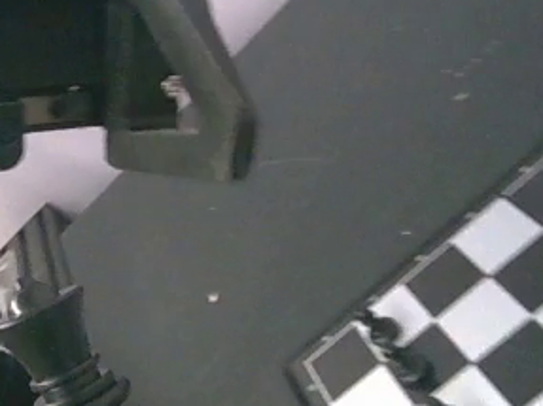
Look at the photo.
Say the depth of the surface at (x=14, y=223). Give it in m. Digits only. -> 0.775
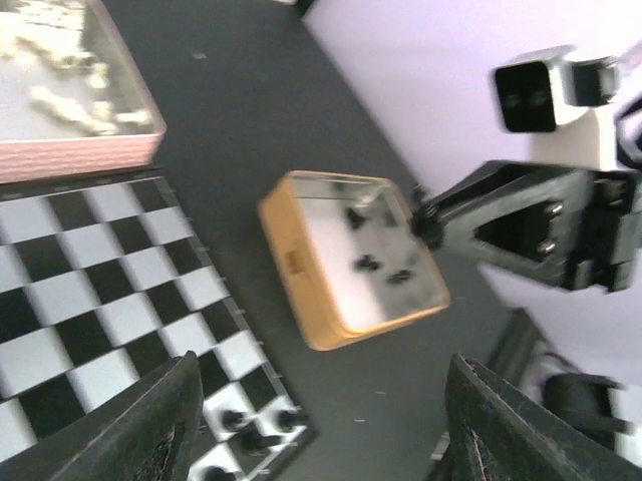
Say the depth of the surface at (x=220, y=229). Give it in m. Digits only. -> 0.390
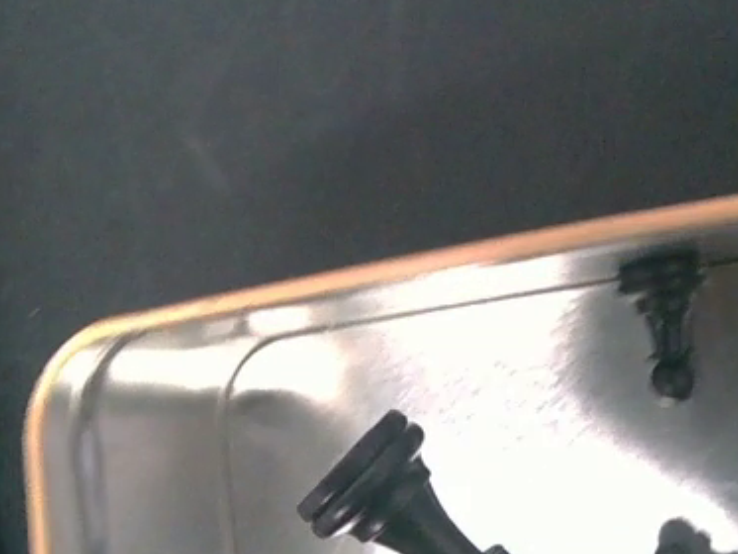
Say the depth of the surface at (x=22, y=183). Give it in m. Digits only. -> 0.228
